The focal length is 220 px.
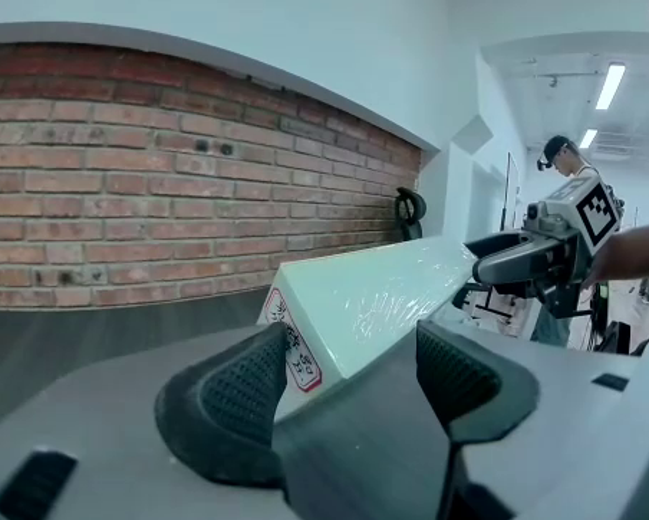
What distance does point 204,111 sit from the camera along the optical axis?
0.498 meters

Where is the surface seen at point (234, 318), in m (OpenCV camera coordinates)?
(-0.245, 0.162, 0.589)

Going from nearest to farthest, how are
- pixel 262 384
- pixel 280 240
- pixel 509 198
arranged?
pixel 262 384, pixel 280 240, pixel 509 198

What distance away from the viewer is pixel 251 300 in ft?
2.255

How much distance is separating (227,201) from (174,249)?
0.207 metres

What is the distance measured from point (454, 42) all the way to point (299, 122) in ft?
4.035

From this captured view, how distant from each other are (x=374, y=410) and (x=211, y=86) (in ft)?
2.909

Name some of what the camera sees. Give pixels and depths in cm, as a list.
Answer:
- box (369, 303): 10.4 cm

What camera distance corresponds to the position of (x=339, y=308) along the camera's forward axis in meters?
0.100

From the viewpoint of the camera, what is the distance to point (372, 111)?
67.7 cm

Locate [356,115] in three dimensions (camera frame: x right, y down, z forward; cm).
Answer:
(11.6, -57.1, 72.9)

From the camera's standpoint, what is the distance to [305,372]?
0.311ft

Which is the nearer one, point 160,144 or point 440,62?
point 160,144

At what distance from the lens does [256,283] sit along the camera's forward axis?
76.3cm

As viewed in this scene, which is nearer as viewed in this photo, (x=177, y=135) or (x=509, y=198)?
(x=177, y=135)

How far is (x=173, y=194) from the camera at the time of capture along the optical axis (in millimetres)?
533

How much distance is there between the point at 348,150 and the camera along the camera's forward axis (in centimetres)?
82.6
